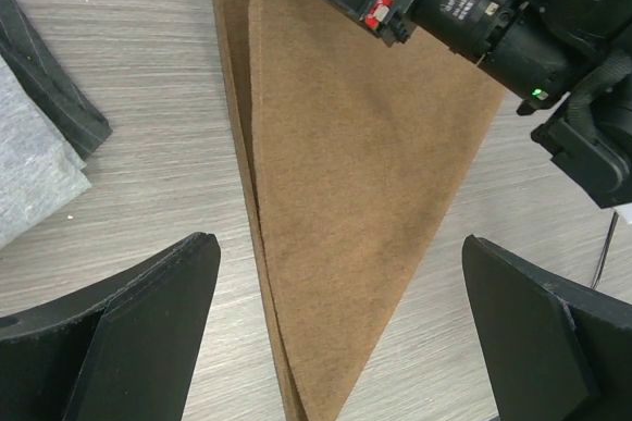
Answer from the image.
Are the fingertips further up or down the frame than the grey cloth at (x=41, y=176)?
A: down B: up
A
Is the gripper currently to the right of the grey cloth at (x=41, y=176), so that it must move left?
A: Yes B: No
A
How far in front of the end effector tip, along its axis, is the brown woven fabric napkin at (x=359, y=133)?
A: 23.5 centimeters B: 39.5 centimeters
A
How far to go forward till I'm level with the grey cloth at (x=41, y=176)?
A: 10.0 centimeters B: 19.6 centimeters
A
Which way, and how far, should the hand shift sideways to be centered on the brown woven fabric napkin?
Right by 1.6 centimeters.
